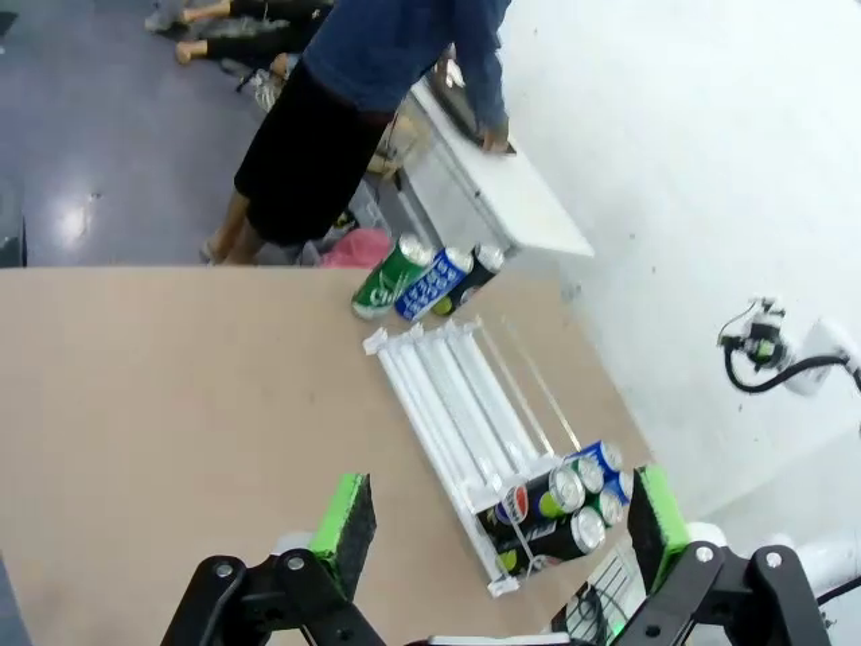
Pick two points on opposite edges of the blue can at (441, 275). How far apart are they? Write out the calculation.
Physical size ≈ 13.5 cm
Endpoints: (404, 318), (462, 252)
Size in the image = sqrt((462 - 404)^2 + (318 - 252)^2) = 88 px
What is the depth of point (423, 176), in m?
2.61
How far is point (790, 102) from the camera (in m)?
1.45
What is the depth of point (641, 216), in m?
1.92
